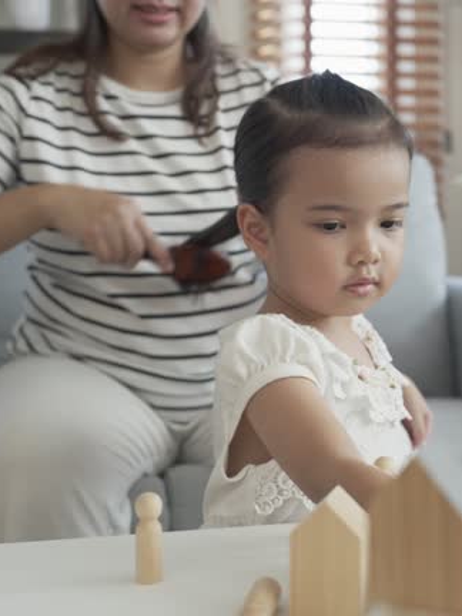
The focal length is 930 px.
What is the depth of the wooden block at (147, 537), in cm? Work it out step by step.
Edges: (148, 491), (148, 585)
Real size ≈ 6.1 cm
Size in the image = 585 − 491 = 94 px
Distance = focal length × real size / size in the image = 930 × 6.1 / 94 = 60.4 cm
